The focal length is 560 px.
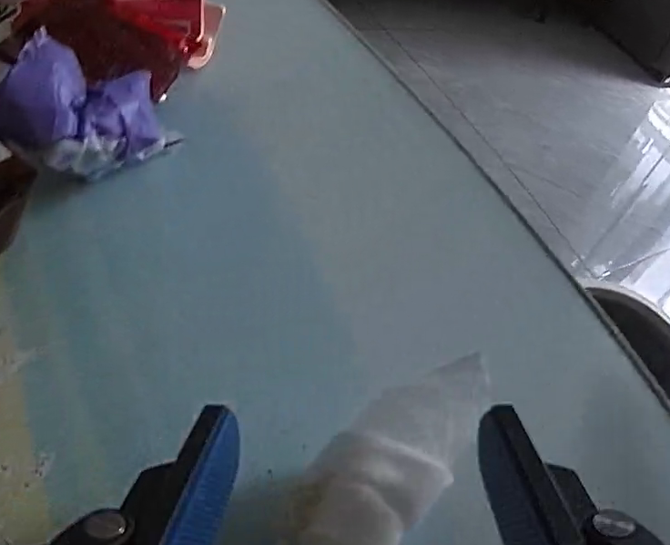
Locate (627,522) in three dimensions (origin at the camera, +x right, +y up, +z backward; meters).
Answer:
(0.044, -0.038, -0.071)

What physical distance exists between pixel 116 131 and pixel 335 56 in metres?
0.141

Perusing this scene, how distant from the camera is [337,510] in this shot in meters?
0.121

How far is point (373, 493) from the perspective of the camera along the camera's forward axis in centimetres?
12.3

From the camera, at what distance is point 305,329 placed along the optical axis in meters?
0.170

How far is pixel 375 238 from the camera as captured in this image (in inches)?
7.84

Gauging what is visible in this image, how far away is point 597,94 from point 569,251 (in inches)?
27.71

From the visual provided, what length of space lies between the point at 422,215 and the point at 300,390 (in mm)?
89

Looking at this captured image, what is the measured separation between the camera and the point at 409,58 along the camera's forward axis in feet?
3.984

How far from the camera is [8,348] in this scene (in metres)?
0.143

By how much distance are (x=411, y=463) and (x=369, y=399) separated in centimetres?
3.2

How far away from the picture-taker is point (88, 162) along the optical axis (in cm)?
15.7

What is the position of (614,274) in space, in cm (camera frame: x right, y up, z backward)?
(50.6, -0.5, -92.9)

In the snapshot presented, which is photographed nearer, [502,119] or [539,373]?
[539,373]

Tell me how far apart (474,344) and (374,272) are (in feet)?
0.136

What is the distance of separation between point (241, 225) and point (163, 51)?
72 millimetres

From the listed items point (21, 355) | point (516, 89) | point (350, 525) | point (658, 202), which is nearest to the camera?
point (350, 525)

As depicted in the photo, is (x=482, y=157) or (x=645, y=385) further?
(x=482, y=157)

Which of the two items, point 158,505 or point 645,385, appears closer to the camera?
point 158,505

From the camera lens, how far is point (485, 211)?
0.724 ft

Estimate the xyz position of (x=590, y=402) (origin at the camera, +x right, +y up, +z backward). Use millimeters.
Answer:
(88, -45, -175)

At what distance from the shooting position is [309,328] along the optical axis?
17.0 cm

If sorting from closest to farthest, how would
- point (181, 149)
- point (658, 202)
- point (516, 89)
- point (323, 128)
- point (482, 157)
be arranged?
point (181, 149)
point (323, 128)
point (482, 157)
point (658, 202)
point (516, 89)
